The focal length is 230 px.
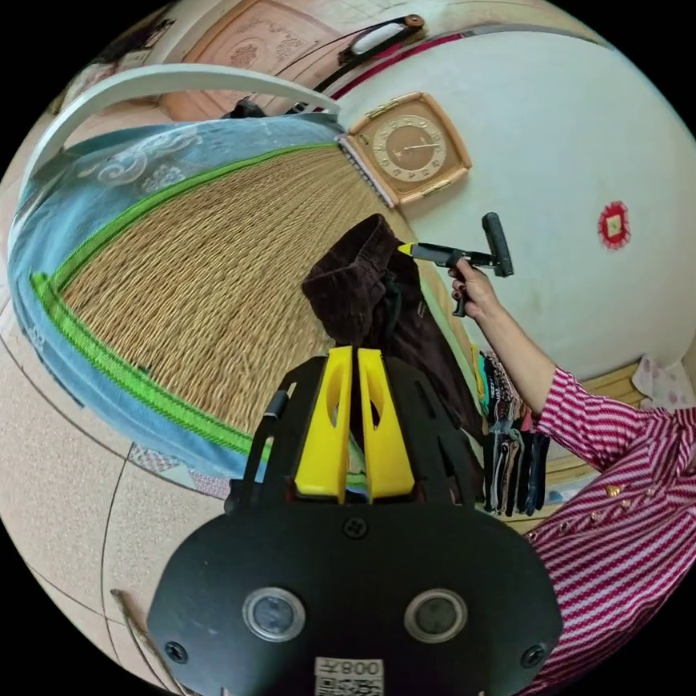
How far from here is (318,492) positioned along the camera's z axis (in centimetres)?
6.0

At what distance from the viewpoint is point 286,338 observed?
0.218 meters

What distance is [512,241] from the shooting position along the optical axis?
0.772m

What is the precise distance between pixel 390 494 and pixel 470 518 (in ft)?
0.081

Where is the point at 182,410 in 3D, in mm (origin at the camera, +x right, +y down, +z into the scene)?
(-111, 40, 124)

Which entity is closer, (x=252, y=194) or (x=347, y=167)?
(x=252, y=194)

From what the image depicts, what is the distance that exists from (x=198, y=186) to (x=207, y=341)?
0.592 ft

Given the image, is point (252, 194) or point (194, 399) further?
point (252, 194)

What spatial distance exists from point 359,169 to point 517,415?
1491 millimetres

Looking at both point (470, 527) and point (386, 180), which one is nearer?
point (470, 527)

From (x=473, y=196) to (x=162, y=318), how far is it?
3.315 feet

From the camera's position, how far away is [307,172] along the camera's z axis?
36.5 cm

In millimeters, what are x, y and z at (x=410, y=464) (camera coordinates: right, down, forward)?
(20, 38, 66)

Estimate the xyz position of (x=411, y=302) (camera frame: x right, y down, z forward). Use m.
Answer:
(0.146, -0.107, 0.503)

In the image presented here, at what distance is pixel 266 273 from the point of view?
22.6 centimetres

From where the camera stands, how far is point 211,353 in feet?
0.508

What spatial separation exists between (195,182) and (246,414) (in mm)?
249

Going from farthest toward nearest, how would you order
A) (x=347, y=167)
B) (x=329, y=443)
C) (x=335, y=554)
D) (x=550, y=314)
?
1. (x=550, y=314)
2. (x=347, y=167)
3. (x=329, y=443)
4. (x=335, y=554)

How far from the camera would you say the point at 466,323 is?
120.3 cm

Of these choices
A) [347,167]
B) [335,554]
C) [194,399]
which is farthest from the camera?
[347,167]

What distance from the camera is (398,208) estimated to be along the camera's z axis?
31.28 inches

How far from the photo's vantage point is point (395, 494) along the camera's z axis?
59 millimetres

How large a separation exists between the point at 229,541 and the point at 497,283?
4.145 ft
